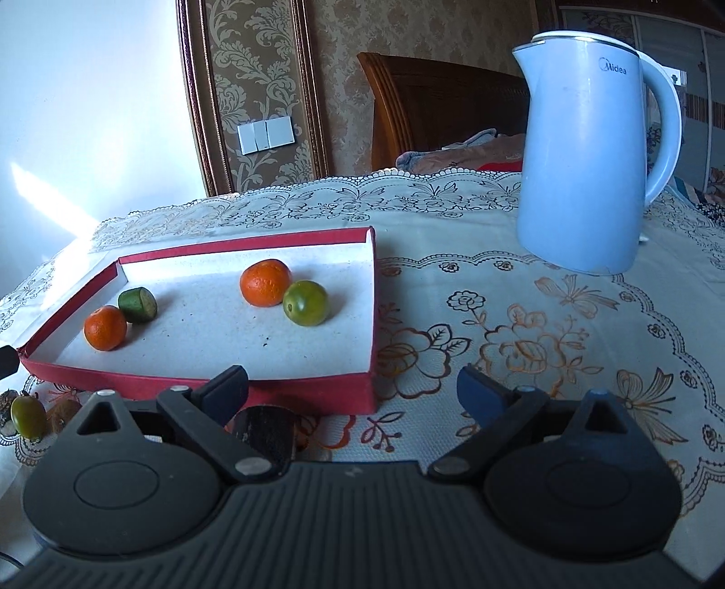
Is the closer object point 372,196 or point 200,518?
point 200,518

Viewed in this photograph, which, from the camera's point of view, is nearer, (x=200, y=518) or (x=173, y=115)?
(x=200, y=518)

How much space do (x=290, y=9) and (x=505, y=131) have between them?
1345mm

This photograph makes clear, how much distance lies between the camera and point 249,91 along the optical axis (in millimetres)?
856

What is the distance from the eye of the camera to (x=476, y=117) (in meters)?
1.44

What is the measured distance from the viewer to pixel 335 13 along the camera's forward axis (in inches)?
37.25

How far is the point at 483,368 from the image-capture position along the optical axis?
198 mm

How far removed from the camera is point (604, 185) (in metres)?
0.24

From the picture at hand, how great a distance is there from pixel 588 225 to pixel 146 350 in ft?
1.38

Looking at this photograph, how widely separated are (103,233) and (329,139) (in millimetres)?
810

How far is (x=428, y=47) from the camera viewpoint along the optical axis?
4.144ft

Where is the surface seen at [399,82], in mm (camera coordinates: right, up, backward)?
(181, 782, -1118)

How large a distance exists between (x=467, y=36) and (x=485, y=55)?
7.88 inches

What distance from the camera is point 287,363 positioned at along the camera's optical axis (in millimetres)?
222

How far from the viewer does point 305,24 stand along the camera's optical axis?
0.86m

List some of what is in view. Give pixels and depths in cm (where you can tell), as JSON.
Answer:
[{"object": "lace tablecloth", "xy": [499, 345]}, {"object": "green fruit", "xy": [28, 417]}, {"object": "light blue kettle", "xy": [585, 154], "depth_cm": 23.9}, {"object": "red tray", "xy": [313, 394], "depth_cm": 16.9}]

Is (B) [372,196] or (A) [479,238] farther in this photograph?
(B) [372,196]

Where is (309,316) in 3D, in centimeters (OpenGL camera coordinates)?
(-3.0, -2.1, -24.1)
